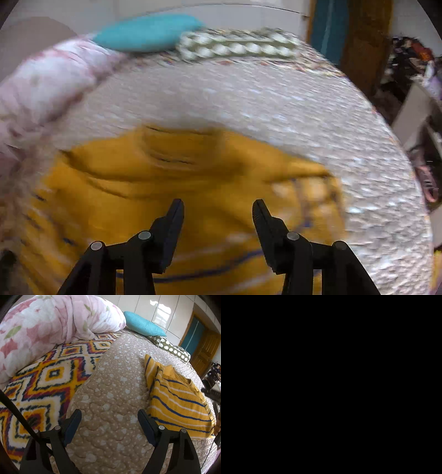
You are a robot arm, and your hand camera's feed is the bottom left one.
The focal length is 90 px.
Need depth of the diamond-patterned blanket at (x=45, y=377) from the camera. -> 161 millimeters.
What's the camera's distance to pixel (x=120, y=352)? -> 288 millimeters.
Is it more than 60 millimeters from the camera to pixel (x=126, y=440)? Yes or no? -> Yes.
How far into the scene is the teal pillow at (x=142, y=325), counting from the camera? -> 504 millimeters.
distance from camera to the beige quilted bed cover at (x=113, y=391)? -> 171 millimeters.
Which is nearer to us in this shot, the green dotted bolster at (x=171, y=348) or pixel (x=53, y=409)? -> Pixel (x=53, y=409).
